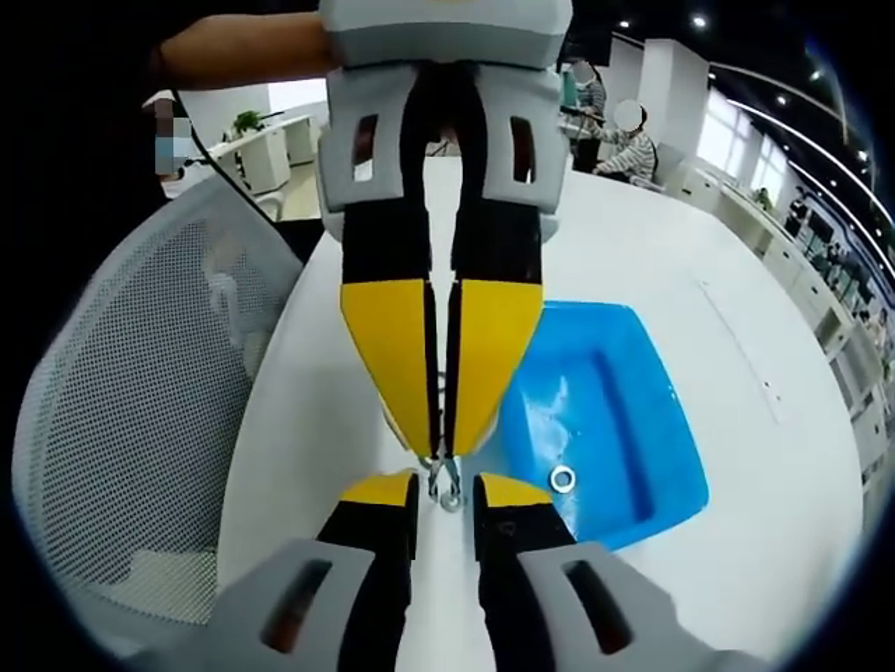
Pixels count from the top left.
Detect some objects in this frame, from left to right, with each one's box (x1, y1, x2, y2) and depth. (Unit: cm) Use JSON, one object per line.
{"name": "white cabinet", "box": [239, 129, 291, 195], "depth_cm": 229.6}
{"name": "white cabinet", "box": [282, 118, 319, 165], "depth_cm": 274.4}
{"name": "blue plastic tray", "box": [498, 302, 708, 549], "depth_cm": 21.4}

